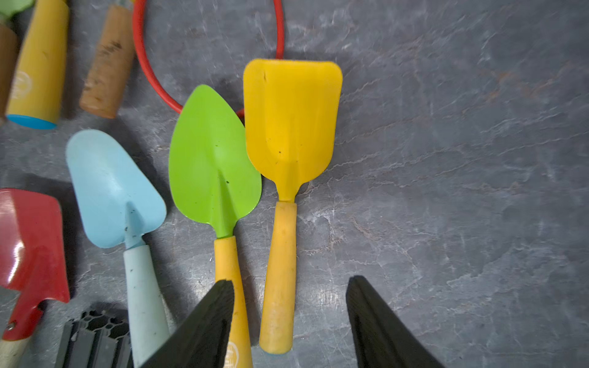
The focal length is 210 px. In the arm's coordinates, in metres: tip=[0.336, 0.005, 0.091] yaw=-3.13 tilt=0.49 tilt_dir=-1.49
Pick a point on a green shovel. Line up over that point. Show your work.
Green shovel: pixel (213, 159)
Where the gripper would land: (294, 249)
Error right in the picture: about -0.069 m
Error up in the picture: about 0.067 m
Picture right, in the arm's axes = (cos(yaw), sin(yaw)) = (cos(-3.13), sin(-3.13)) = (-1.000, -0.012)
Picture up, in the arm's axes = (-sin(yaw), cos(yaw)) = (0.012, -1.000)
Move = error right * picture right + error up * picture up = -0.069 * (-1.000, -0.012) + 0.067 * (0.012, -1.000) = (0.070, -0.066) m
Target = tip + move = (0.336, 0.005) + (0.070, -0.066) = (0.406, -0.061) m
Distance to move = sqrt(0.070^2 + (-0.066)^2) = 0.096 m
Already lined up (within 0.02 m)? 0.096 >= 0.02, so no
